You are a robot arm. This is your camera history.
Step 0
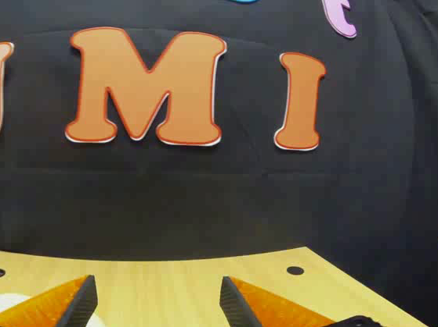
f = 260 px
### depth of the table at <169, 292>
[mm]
The scene depth at the table at <169, 292> is 528 mm.

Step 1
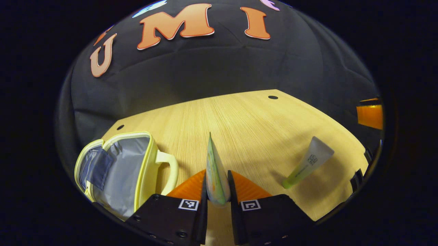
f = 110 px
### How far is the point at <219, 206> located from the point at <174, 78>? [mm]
The real-world distance between the point at <219, 206> and the point at <174, 78> is approximately 591 mm.

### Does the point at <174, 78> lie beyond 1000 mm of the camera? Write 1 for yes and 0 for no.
0

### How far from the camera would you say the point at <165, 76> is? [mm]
The camera is separated from the point at <165, 76> by 470 mm.

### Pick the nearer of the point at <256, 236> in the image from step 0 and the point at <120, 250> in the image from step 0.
Comparing the point at <256, 236> in the image from step 0 and the point at <120, 250> in the image from step 0, the smaller distance from the camera belongs to the point at <120, 250> in the image from step 0.

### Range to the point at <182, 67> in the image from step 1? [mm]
The image puts the point at <182, 67> in the image from step 1 at a depth of 443 mm.

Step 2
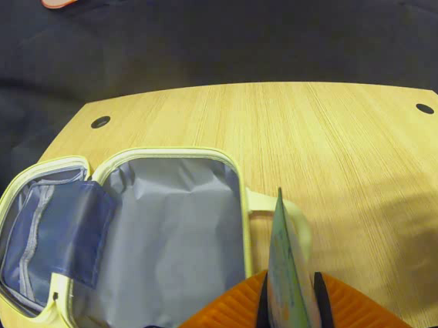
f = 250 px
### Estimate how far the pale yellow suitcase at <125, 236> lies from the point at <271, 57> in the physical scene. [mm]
From the point at <271, 57> to the pale yellow suitcase at <125, 236> it is 532 mm.

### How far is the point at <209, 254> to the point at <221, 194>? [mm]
A string stretched from the point at <209, 254> to the point at <221, 194> would measure 96 mm.

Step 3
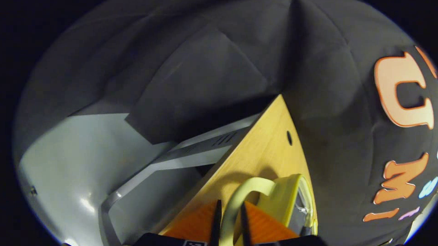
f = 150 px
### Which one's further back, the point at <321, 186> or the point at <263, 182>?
Of the two, the point at <321, 186> and the point at <263, 182>, the farther is the point at <321, 186>.

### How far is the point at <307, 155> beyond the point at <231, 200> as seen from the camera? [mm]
Taking the point at <231, 200> as the reference, the point at <307, 155> is farther away by 432 mm.

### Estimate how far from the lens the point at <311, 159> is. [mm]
The image puts the point at <311, 159> at a depth of 547 mm.

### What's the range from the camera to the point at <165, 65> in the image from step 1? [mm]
From where the picture was taken, the point at <165, 65> in the image from step 1 is about 424 mm away.

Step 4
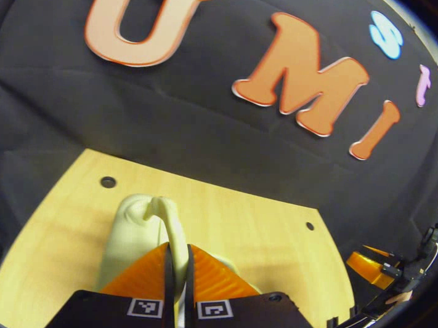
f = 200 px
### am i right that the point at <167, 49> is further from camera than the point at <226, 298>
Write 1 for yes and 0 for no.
1

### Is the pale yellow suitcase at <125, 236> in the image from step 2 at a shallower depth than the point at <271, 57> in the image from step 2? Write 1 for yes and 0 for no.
1

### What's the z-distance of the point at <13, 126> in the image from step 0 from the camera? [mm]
As far as I can tell, the point at <13, 126> in the image from step 0 is 437 mm from the camera.

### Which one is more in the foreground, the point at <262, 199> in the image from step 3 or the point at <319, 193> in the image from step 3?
Comparing the point at <262, 199> in the image from step 3 and the point at <319, 193> in the image from step 3, the smaller distance from the camera belongs to the point at <262, 199> in the image from step 3.

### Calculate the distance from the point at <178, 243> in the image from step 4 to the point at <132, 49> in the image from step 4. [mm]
Between the point at <178, 243> in the image from step 4 and the point at <132, 49> in the image from step 4, the distance is 469 mm.

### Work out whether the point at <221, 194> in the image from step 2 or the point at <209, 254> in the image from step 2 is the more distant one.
Checking the point at <221, 194> in the image from step 2 against the point at <209, 254> in the image from step 2, the farther from the camera turns out to be the point at <221, 194> in the image from step 2.

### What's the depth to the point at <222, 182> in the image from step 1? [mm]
The scene depth at the point at <222, 182> in the image from step 1 is 88 mm.

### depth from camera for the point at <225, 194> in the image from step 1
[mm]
In camera coordinates, the point at <225, 194> in the image from step 1 has a depth of 83 mm.

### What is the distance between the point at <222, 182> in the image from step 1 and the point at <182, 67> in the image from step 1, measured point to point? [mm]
The straight-line distance between the point at <222, 182> in the image from step 1 and the point at <182, 67> in the image from step 1 is 551 mm.

